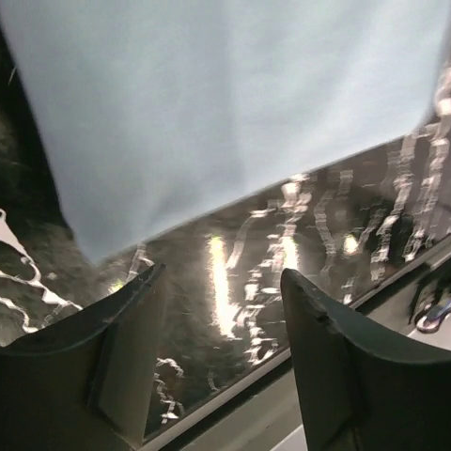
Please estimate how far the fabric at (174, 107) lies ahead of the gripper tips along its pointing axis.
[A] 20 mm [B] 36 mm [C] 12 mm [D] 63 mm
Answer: D
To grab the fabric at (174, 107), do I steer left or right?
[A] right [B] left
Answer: B
